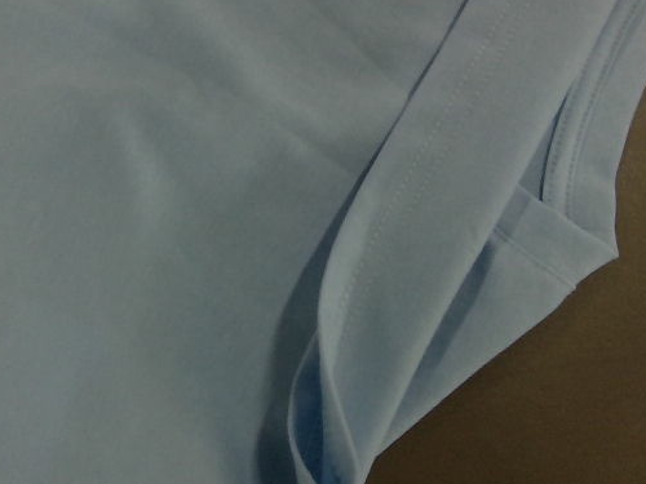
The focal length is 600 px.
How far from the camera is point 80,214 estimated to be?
0.640 feet

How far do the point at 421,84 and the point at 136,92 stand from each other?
9.9 cm

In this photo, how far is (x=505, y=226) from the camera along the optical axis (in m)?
0.202

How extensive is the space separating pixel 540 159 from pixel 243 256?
10.7 cm

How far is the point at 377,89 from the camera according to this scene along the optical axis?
208 millimetres

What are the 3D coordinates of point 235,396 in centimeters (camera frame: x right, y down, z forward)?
(-2.7, 4.9, 18.9)

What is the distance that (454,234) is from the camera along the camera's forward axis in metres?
0.198

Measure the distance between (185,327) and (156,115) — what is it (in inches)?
2.87

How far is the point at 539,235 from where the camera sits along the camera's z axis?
20.1 centimetres

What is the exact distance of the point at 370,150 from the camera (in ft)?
0.667

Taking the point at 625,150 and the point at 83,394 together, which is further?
the point at 625,150

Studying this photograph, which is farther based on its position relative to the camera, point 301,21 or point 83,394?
point 301,21

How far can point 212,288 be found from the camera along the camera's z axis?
0.194 m

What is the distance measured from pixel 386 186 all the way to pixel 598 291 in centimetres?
7.8

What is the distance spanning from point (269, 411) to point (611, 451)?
0.355ft

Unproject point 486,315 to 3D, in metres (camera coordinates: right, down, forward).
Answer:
(0.053, 0.024, 0.197)

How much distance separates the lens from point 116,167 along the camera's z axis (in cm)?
19.8

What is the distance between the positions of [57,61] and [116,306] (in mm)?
89

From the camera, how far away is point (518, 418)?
0.633 ft

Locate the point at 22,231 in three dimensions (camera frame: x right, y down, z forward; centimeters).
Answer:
(-9.9, -0.3, 19.3)
